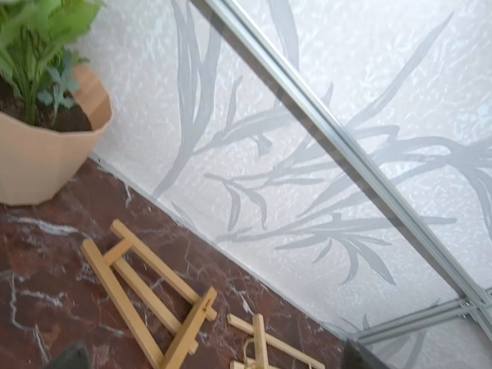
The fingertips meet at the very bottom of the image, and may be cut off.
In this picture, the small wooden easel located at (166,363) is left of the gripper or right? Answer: left
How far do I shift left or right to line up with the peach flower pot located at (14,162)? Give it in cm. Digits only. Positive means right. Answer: -25.2
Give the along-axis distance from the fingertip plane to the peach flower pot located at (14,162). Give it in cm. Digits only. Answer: 24.8
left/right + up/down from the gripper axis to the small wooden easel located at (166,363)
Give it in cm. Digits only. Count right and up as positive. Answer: [-7.3, -28.9]
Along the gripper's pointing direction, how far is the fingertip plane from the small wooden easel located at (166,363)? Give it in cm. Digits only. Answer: 19.0
